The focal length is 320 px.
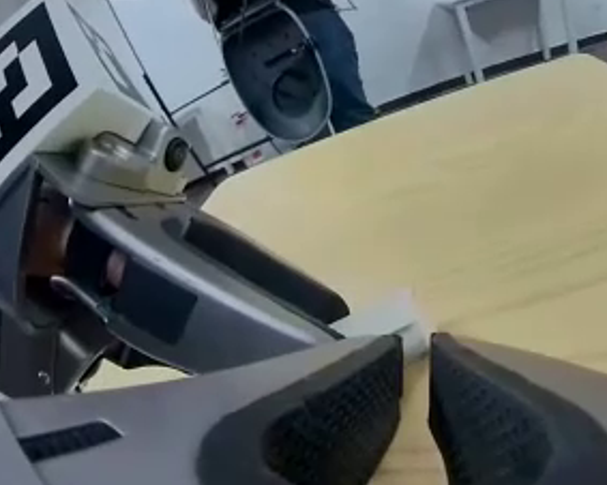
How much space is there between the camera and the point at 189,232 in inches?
6.85

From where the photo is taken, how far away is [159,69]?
7.296 feet

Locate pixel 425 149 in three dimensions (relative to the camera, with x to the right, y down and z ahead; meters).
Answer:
(0.124, -0.096, 0.309)

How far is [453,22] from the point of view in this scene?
7.110ft

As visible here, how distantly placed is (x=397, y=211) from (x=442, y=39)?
9.477ft

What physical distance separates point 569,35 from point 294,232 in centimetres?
268.1

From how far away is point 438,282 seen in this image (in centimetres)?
19.1

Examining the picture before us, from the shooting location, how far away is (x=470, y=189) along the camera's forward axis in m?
0.229

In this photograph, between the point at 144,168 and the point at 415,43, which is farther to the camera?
the point at 415,43

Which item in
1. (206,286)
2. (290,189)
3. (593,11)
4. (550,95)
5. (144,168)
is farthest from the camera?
(593,11)

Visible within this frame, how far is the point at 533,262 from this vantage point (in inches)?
6.17

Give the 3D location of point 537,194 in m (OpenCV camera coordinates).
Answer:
(0.161, -0.029, 0.185)

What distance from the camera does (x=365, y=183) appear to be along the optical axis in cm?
32.5

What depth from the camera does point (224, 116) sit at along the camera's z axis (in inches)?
120.81

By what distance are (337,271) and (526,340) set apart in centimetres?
14.7

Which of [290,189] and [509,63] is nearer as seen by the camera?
[290,189]

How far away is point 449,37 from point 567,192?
2928 millimetres

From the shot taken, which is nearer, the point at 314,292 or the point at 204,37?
the point at 314,292

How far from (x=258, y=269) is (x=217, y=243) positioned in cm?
2.5

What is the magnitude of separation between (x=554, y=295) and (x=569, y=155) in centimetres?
13.0

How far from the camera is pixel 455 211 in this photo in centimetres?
22.4

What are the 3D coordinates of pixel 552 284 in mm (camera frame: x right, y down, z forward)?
(129, 29, 142)

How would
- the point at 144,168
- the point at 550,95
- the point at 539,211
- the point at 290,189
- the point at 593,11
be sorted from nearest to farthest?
the point at 144,168 → the point at 539,211 → the point at 550,95 → the point at 290,189 → the point at 593,11
